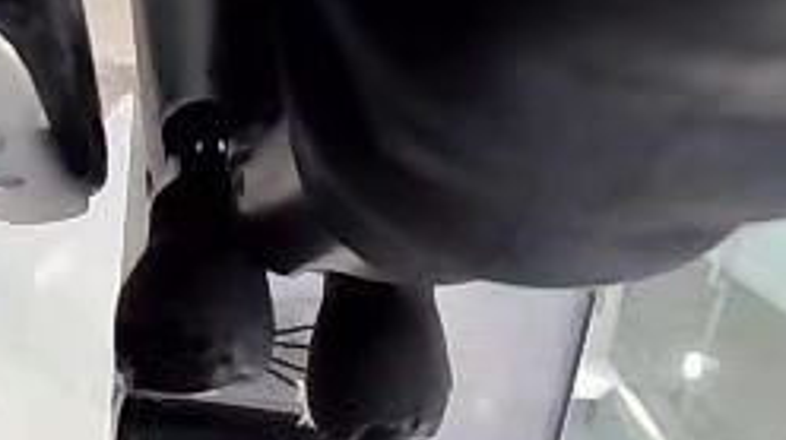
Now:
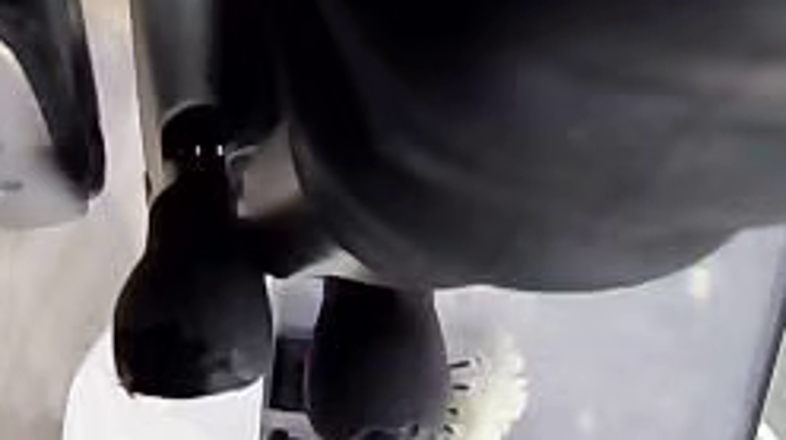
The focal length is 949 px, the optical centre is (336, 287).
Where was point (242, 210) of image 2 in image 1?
on the gripper
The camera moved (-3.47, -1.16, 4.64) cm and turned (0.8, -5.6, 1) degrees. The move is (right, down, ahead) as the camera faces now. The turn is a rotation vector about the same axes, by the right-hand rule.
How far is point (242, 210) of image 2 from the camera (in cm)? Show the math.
Same point in image 1: it moves with the camera, so can't triangulate
Depth by eye ~ 10.4 cm
